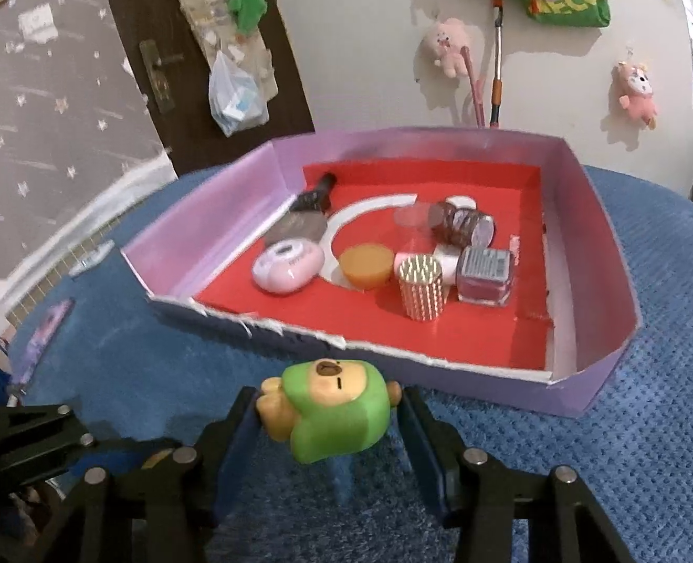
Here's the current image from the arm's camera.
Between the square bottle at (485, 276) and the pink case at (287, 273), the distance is 129mm.
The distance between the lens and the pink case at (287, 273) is 218mm.
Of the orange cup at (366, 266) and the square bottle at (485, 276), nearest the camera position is the square bottle.
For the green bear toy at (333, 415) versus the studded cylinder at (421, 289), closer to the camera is the green bear toy.
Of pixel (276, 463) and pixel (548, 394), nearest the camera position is pixel (548, 394).
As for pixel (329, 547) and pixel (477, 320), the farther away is pixel (477, 320).
